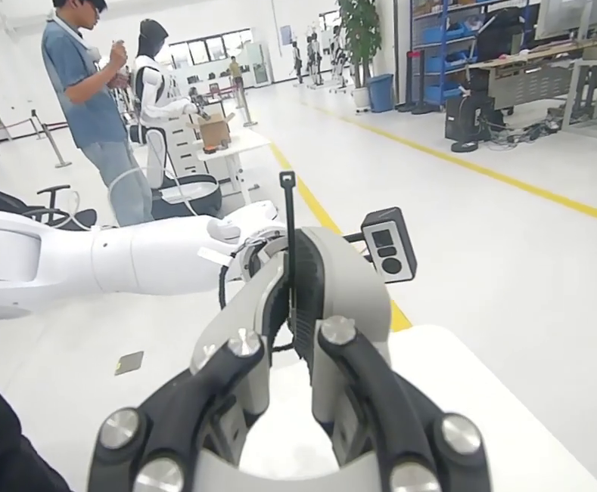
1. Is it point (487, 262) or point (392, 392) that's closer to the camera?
Point (392, 392)
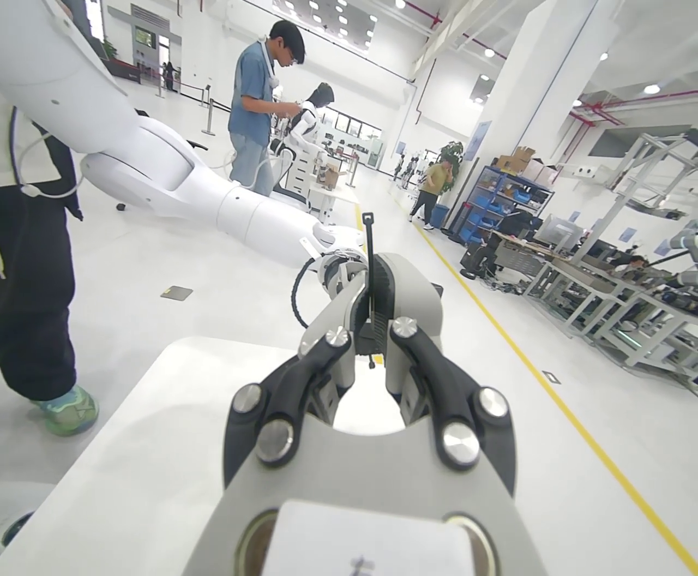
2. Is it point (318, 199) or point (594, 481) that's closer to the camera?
Point (594, 481)
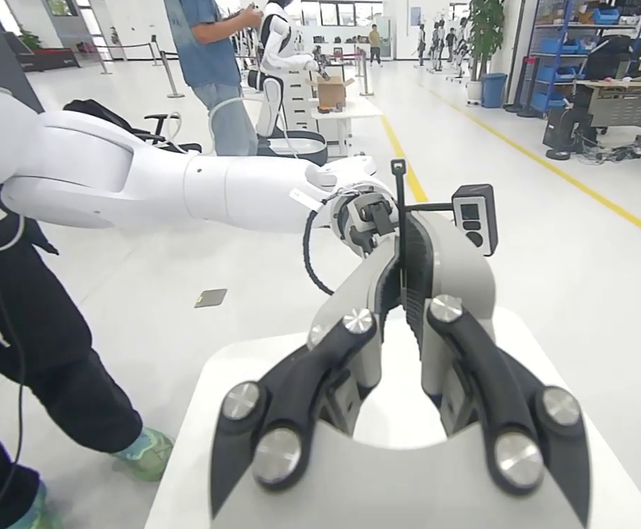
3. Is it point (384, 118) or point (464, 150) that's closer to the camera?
Point (464, 150)
